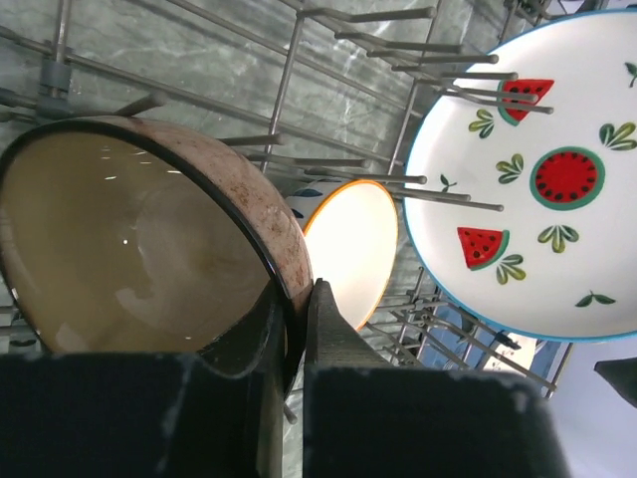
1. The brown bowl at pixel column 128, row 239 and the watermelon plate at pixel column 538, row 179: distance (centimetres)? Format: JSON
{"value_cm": 25.3}
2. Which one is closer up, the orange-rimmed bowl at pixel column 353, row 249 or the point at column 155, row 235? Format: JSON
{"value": "point at column 155, row 235"}
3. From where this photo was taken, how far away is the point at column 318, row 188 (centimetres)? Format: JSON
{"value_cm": 22.5}
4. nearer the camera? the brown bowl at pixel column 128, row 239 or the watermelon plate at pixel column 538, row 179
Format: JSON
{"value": "brown bowl"}
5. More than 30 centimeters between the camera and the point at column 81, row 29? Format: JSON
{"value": false}
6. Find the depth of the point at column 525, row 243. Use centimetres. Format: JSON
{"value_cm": 26.3}
